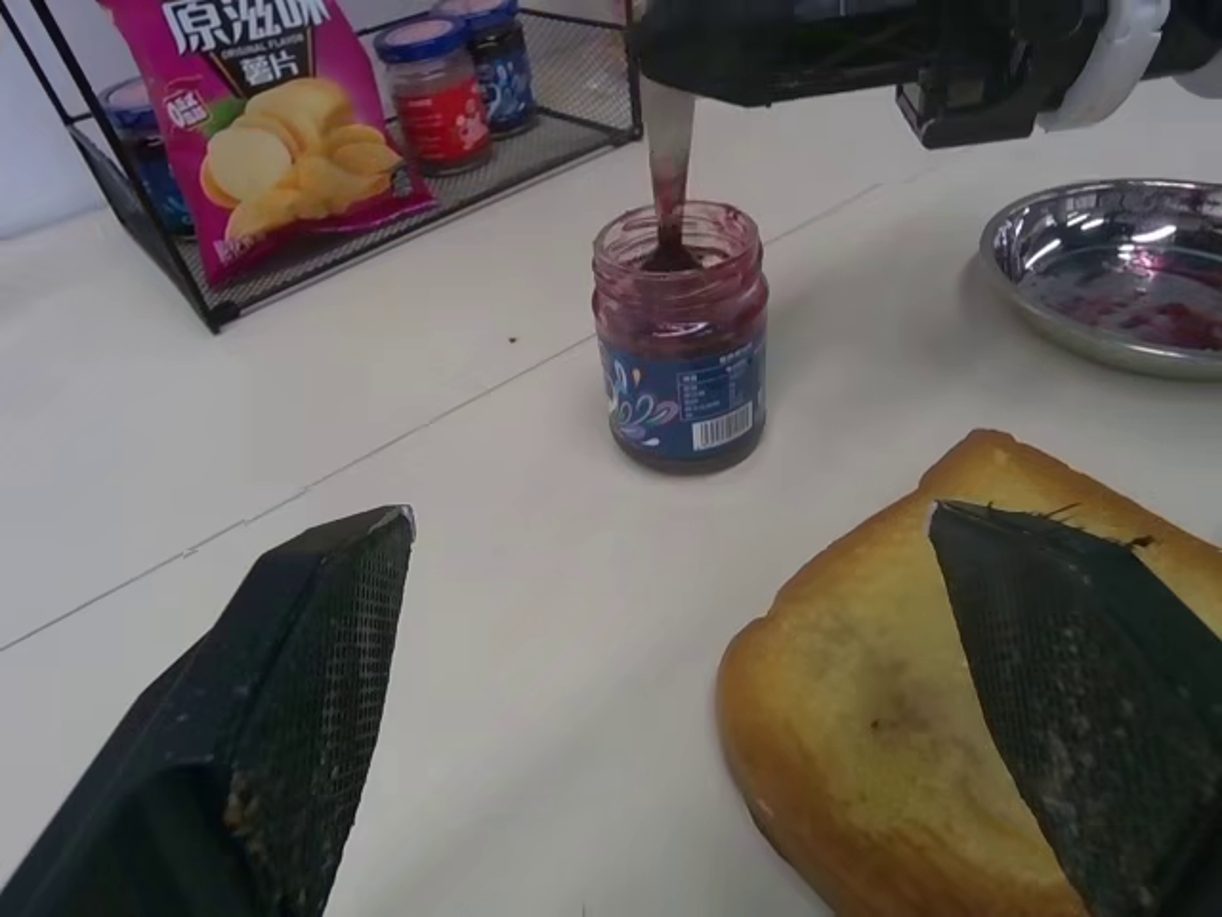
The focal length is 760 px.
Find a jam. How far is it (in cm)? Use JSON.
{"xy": [682, 344], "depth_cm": 23.1}
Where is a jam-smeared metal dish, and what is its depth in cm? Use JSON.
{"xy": [1032, 213], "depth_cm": 33.5}
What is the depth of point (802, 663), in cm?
19.0
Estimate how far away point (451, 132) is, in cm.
48.9
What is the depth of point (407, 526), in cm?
10.2
